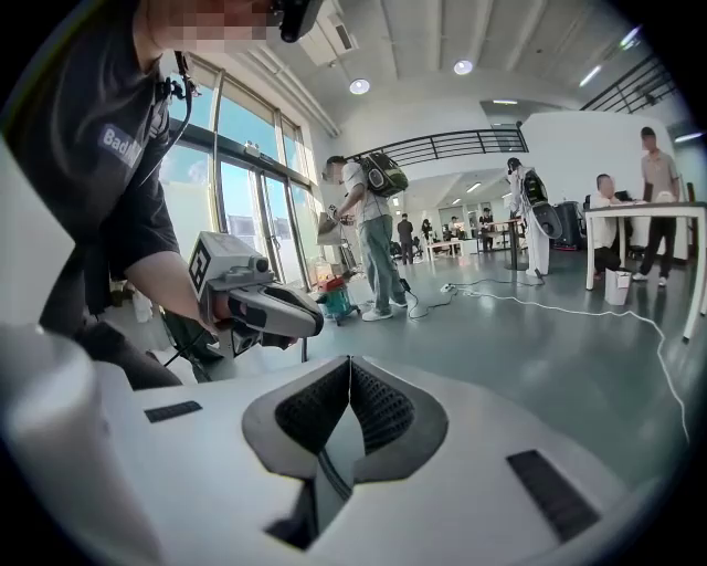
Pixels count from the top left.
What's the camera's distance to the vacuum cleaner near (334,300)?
164.4 cm

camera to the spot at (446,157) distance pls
382.4 cm

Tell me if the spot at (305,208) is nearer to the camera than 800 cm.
yes

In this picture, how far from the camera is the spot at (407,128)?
397.0 cm

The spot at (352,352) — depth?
112.5 cm

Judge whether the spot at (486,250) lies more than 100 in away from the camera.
yes

